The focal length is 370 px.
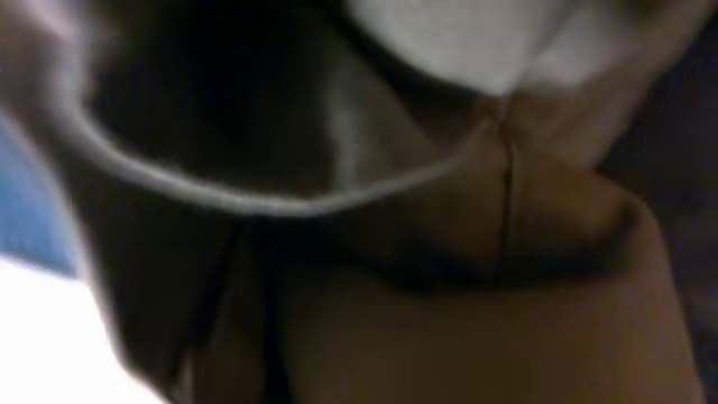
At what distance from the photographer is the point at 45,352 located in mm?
326
